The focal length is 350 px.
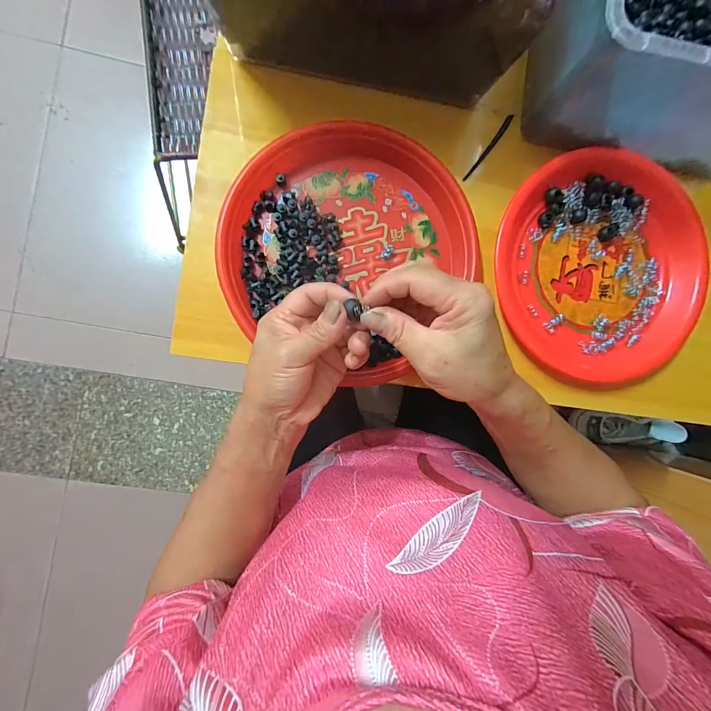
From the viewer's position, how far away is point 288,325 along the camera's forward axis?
262 mm

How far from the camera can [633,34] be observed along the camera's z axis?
0.225 m

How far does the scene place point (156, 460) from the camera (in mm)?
823

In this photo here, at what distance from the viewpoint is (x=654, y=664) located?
15.7 centimetres

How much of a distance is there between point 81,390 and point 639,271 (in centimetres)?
104.3

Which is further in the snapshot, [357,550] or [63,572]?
[63,572]

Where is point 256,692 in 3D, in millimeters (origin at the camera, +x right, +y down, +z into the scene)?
(-47, 160, 167)

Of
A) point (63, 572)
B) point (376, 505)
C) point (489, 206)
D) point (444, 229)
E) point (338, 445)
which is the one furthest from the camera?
point (63, 572)

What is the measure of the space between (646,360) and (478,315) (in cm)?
29.8

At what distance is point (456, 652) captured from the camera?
167mm

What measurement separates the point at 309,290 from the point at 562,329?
0.911 ft

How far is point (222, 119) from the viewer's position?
333 millimetres

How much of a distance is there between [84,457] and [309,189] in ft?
2.784

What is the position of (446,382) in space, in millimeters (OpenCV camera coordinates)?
(56, 17, 217)

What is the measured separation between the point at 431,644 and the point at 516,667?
0.126 feet

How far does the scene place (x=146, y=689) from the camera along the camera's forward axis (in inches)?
7.04

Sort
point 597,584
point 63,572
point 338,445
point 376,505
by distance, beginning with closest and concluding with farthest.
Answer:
1. point 597,584
2. point 376,505
3. point 338,445
4. point 63,572

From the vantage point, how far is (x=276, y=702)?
0.517ft

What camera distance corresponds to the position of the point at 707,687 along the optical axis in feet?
0.483

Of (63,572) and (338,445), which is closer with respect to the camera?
(338,445)

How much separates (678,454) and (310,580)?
113.2cm

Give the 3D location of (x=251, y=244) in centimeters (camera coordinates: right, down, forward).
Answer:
(-9.9, -10.6, 33.6)

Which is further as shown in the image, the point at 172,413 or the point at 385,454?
the point at 172,413
